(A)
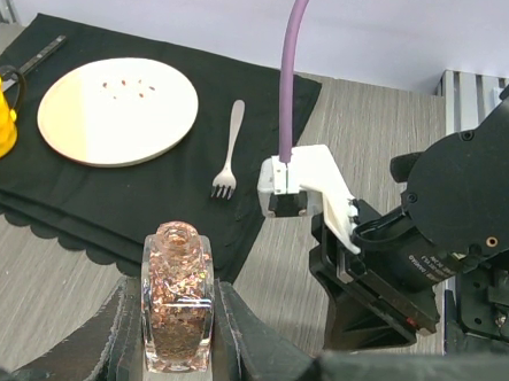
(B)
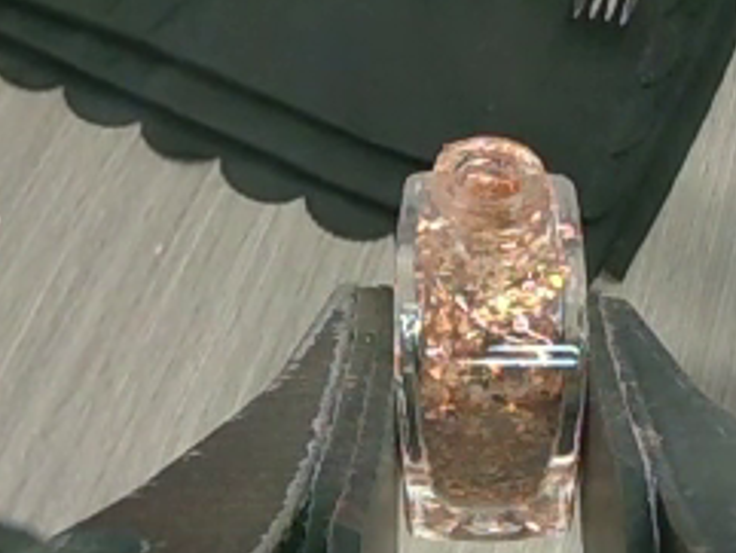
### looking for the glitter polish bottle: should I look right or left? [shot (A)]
Left

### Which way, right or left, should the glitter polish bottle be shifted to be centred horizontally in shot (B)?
Left

